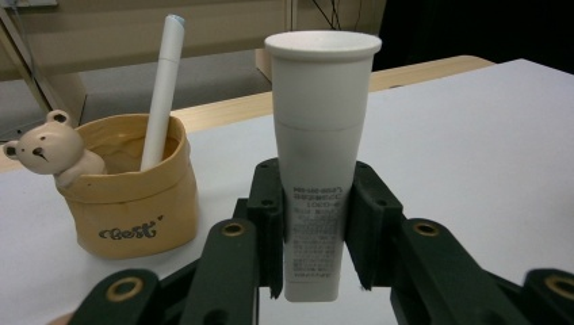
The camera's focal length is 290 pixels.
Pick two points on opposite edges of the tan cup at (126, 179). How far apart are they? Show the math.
True span ≈ 9.5 cm
Endpoints: (114, 116), (140, 254)
Span in the image = √((140 − 114)² + (254 − 116)²) = 140 px
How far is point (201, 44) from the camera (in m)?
1.452
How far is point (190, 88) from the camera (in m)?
1.947
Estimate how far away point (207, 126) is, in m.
0.375
